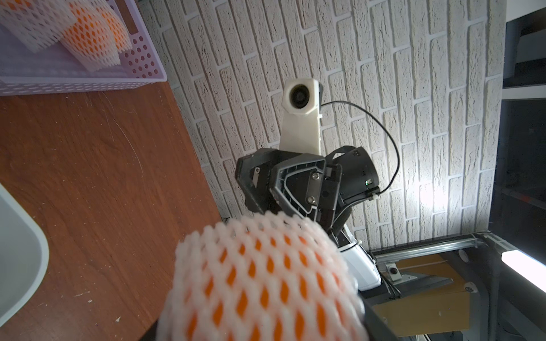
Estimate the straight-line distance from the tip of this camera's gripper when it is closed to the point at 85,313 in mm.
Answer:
318

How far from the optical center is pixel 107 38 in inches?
11.91

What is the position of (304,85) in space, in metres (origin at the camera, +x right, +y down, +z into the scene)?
(0.039, -0.092, 0.208)

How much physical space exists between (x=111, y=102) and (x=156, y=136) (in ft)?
0.365

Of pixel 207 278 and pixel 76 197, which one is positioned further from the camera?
pixel 76 197

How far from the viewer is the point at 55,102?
0.276m

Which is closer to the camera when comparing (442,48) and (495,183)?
(442,48)

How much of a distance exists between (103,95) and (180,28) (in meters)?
0.349

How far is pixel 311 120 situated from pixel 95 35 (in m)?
0.352

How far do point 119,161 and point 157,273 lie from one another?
21.6 cm

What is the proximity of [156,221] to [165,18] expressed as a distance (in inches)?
21.68

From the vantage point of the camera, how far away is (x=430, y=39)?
0.522 m

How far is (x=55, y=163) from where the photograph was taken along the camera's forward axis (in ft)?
0.857

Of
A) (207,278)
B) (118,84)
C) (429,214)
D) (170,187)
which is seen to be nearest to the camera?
(207,278)

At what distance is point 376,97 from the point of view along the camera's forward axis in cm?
57.8

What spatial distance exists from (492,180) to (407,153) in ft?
0.950

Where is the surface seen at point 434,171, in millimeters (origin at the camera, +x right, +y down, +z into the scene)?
(547, -14, 634)

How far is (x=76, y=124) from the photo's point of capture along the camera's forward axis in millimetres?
298

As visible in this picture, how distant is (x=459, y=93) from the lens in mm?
554

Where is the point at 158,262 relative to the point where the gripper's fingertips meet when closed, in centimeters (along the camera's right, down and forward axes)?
(-22.3, 11.5, 29.3)

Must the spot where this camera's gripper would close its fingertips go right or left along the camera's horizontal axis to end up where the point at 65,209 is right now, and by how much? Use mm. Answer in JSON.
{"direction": "left", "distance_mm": 277}

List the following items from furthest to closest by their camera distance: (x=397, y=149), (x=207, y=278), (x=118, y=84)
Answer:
(x=397, y=149) → (x=118, y=84) → (x=207, y=278)

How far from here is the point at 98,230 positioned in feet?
0.964

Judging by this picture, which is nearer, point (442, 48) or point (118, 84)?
point (118, 84)

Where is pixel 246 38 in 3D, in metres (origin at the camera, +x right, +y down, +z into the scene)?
(-0.066, -0.377, 0.559)

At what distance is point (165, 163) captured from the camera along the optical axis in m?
0.473

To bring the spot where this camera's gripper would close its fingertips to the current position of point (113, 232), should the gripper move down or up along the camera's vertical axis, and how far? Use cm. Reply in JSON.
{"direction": "down", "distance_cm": 3.7}
